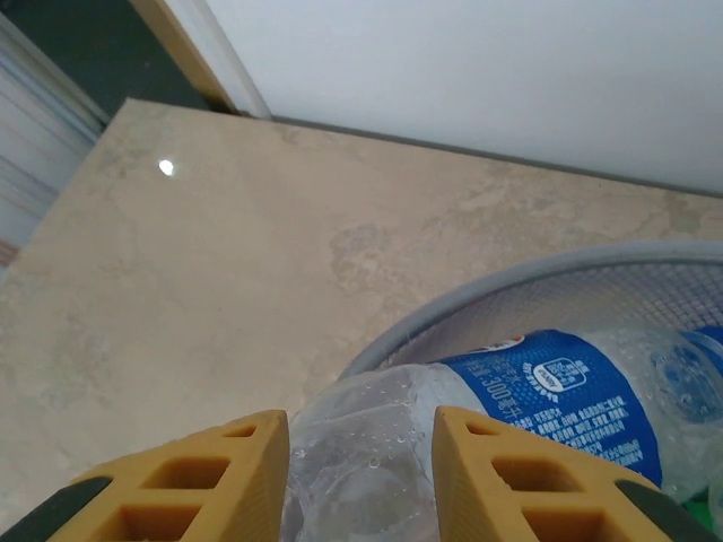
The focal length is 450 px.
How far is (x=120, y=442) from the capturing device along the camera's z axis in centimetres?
46.7

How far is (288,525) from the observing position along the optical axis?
117mm

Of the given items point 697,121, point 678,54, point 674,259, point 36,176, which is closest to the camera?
point 674,259

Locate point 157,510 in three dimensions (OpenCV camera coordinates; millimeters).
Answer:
(-27, 32, 59)

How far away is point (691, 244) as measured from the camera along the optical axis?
0.137m

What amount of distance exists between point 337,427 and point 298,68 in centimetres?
50.3

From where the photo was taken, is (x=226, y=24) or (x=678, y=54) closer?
(x=678, y=54)

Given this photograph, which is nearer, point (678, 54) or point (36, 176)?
point (678, 54)

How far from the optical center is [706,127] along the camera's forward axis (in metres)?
0.374

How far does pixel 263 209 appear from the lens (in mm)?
549

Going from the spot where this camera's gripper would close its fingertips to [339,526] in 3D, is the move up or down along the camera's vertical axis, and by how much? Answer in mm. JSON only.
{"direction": "down", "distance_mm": 32}

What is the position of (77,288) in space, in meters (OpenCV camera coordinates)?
(-0.365, 0.026, 0.572)

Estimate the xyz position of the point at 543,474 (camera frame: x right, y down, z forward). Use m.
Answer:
(0.030, 0.033, 0.071)

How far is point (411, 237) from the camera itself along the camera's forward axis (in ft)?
1.579

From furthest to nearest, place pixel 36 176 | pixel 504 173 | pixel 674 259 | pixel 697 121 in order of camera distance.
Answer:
1. pixel 36 176
2. pixel 504 173
3. pixel 697 121
4. pixel 674 259

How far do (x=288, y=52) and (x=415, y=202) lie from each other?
230 mm

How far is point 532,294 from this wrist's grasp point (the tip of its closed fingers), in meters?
0.086

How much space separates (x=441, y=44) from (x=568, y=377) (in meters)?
0.368

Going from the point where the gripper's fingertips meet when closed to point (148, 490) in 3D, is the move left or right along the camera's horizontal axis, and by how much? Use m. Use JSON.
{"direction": "left", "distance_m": 0.030}

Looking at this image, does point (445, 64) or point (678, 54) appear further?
point (445, 64)

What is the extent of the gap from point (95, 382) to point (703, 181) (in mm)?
672

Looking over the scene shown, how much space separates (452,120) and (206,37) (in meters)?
0.320

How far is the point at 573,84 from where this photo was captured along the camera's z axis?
39.3 centimetres

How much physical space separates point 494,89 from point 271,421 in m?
0.435

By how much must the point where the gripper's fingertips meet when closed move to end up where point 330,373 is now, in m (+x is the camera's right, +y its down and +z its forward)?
(-0.029, 0.070, 0.347)

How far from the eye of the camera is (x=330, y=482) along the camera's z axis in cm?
11.7

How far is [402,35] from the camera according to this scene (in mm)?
424
